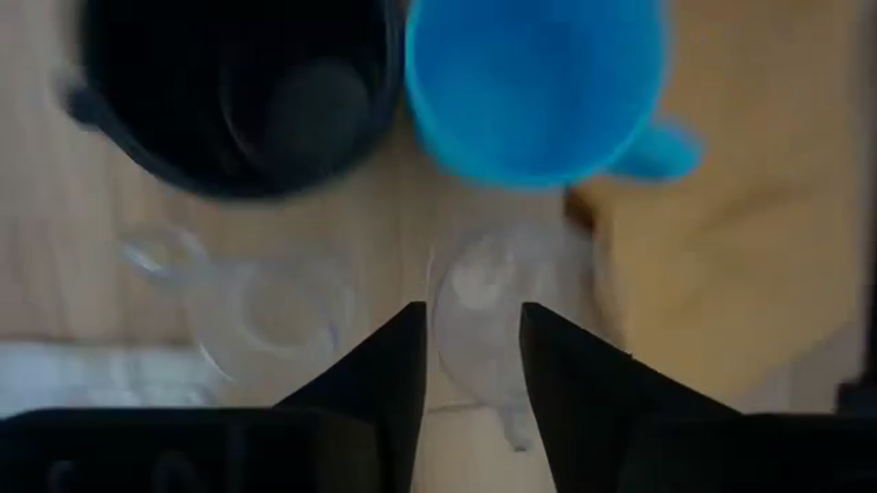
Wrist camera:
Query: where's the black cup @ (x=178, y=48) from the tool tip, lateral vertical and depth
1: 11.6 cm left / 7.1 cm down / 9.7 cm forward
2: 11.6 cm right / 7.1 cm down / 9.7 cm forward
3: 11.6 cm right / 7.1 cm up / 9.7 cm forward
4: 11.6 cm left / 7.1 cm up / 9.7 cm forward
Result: 4
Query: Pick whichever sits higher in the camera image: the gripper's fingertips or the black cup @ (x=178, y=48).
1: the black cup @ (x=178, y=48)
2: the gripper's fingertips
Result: 1
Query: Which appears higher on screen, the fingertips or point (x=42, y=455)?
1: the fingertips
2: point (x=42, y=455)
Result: 1
